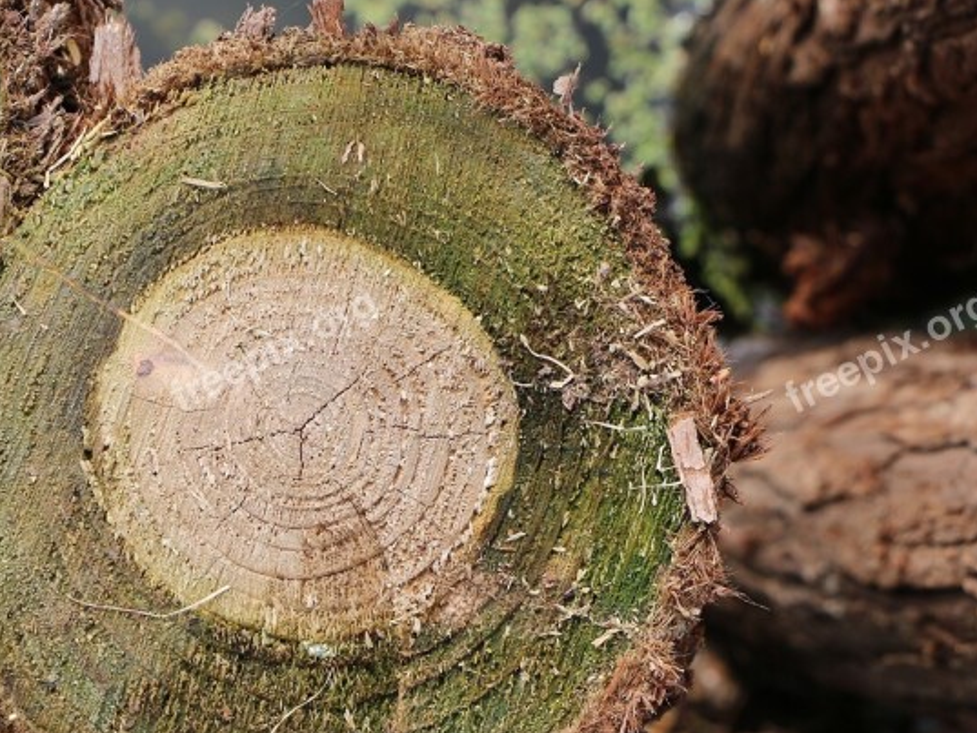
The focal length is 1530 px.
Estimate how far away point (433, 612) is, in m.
0.411
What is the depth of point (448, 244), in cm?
41.8
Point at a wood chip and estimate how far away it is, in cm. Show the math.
Pixel: (694, 470)
Endpoints: (679, 421), (708, 524)
Span in the image = √((708 − 679)² + (524 − 421)²) = 107 px
True span ≈ 2.9 cm
Depth = focal length × true span / span in the image = 1530 × 2.9 / 107 = 41.5 cm
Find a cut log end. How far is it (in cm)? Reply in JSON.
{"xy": [333, 464], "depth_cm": 40.6}
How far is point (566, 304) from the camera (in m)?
0.418
